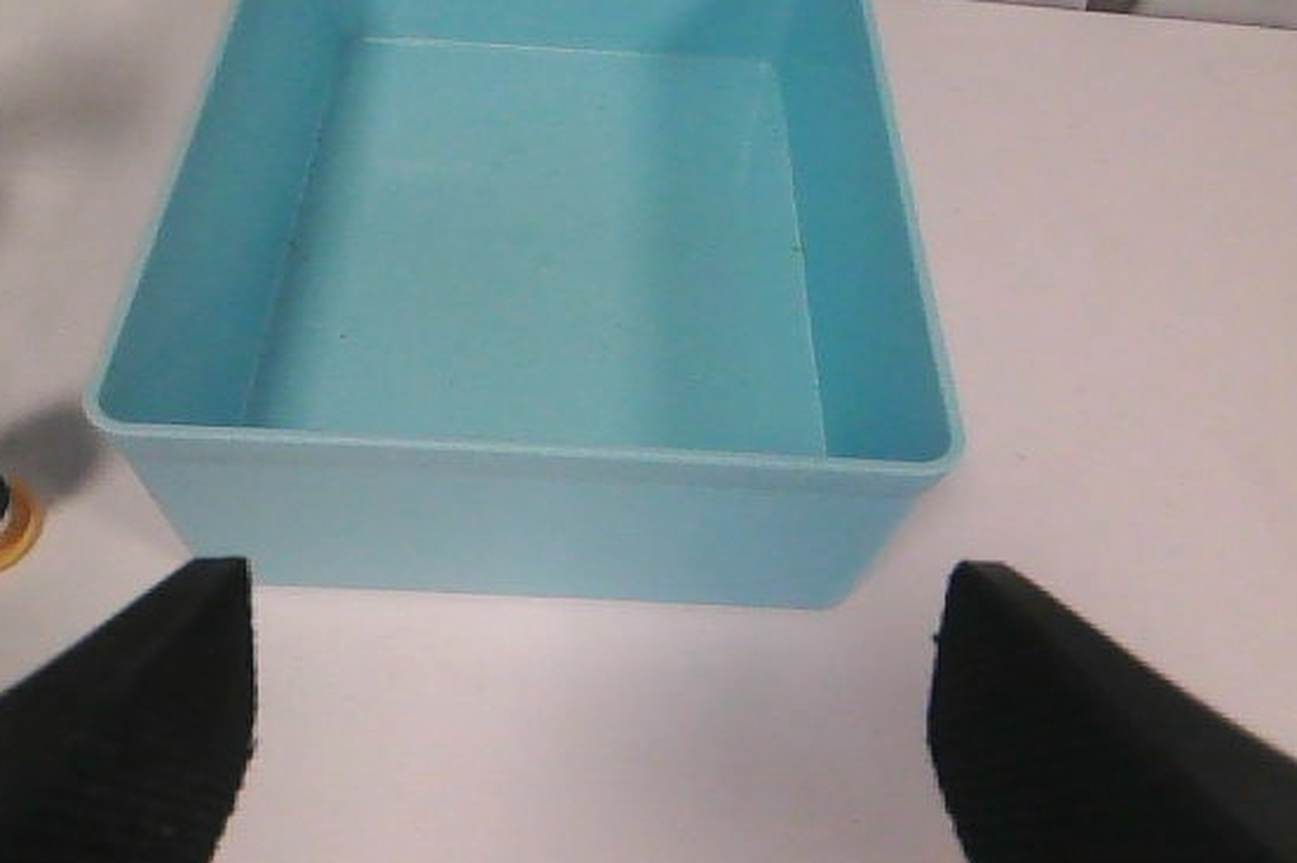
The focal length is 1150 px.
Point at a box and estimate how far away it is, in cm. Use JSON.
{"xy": [533, 296], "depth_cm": 47.4}
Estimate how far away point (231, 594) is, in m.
0.106
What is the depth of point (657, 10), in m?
0.551
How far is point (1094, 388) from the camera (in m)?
0.466
